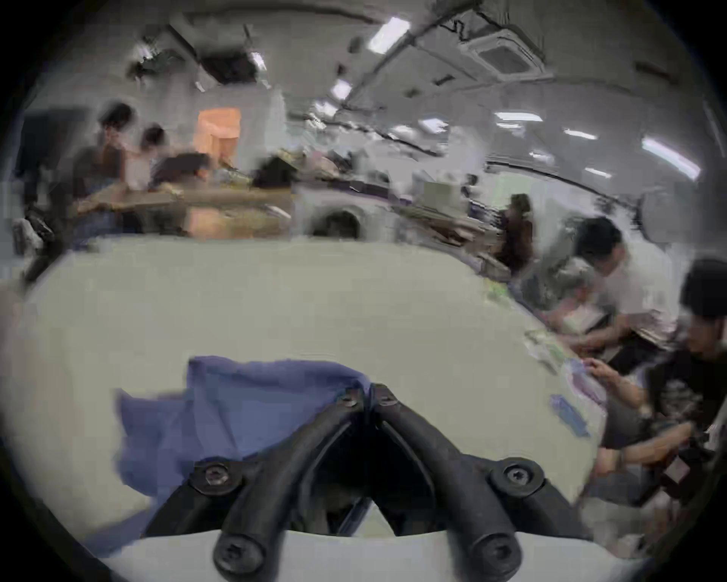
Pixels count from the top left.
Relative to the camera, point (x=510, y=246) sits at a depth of 119.3 centimetres.
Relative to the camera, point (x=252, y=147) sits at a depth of 418.1 centimetres.
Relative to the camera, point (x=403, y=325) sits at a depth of 49.0 centimetres.
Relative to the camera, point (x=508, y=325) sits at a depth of 58.6 centimetres.
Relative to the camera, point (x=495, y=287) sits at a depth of 80.1 centimetres.
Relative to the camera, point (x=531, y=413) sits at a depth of 29.7 centimetres.
